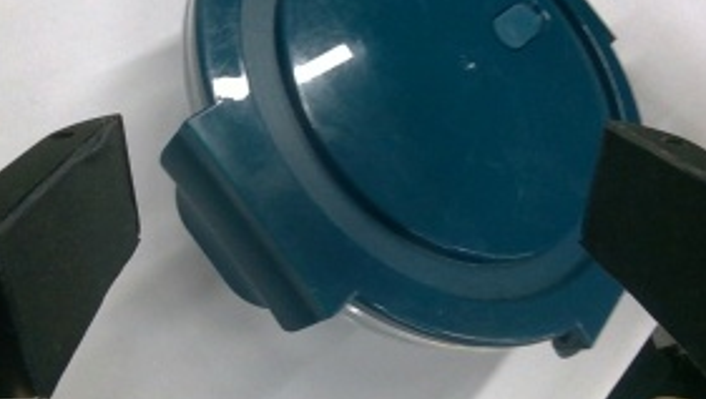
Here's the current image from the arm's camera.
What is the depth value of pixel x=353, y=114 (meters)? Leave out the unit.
0.126
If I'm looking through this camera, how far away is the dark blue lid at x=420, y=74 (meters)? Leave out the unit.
0.141
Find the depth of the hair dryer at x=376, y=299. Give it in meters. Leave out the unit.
Not found.
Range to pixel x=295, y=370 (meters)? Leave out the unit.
0.173
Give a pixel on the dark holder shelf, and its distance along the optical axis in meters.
No dark holder shelf in this image.
